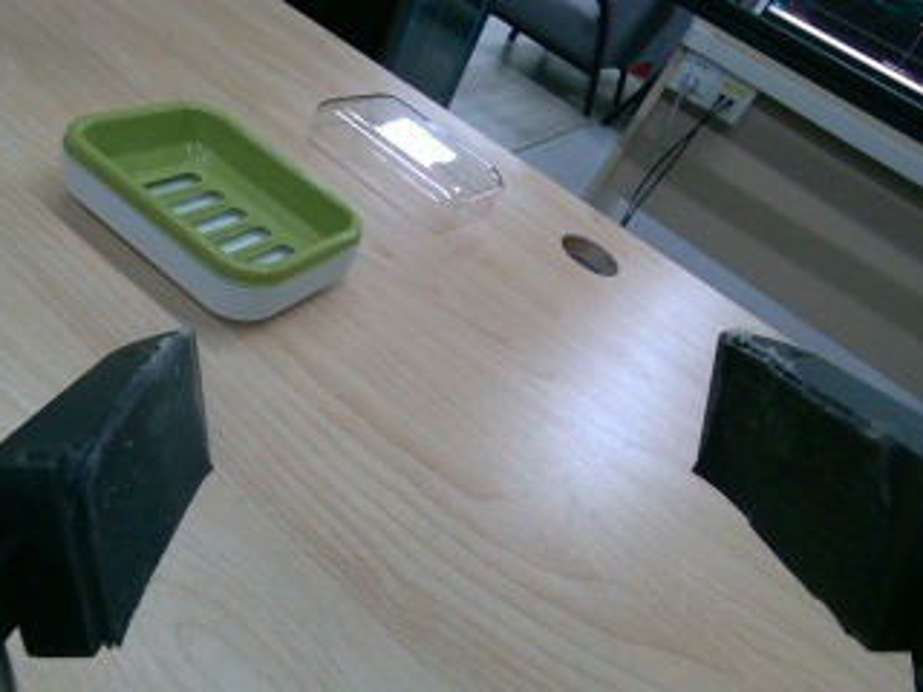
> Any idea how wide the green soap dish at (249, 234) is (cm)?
~13.3 centimeters.
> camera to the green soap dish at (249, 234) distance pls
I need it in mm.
~319 millimeters.
